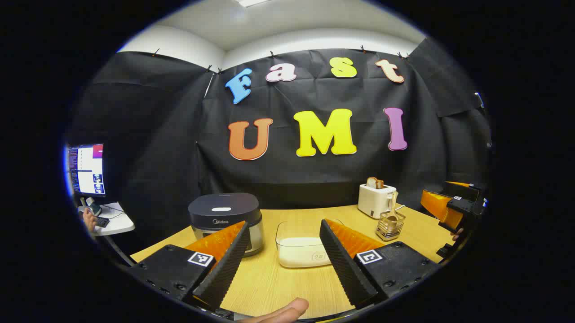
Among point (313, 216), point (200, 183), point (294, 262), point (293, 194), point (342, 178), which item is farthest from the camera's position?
point (200, 183)

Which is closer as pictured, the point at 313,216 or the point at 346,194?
the point at 313,216

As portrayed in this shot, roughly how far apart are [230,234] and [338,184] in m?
0.67

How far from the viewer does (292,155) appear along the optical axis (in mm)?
767

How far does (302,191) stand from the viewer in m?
0.75

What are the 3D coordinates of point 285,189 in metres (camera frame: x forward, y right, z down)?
(0.767, -0.004, 0.168)

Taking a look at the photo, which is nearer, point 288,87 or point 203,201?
point 203,201

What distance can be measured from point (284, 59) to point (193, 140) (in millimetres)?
970

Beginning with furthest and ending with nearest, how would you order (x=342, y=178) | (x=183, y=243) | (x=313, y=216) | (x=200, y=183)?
1. (x=200, y=183)
2. (x=342, y=178)
3. (x=313, y=216)
4. (x=183, y=243)

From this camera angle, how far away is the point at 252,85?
2.818 feet

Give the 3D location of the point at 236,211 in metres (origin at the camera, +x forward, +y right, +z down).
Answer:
(0.295, -0.115, 0.128)

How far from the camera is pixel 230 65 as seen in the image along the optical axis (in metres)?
0.95

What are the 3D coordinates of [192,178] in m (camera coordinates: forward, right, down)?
(0.842, -0.669, 0.126)

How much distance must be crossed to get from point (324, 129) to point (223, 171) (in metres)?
0.67

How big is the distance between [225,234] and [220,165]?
32.46 inches

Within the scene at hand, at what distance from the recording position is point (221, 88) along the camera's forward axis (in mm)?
928

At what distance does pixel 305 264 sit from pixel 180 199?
3.031 ft

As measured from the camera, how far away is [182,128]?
0.79 m

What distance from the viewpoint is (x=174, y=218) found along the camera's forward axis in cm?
68.7

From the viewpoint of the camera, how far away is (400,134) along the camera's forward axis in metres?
0.57

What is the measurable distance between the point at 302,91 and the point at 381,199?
76.4cm

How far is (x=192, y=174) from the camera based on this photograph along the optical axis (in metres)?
0.85
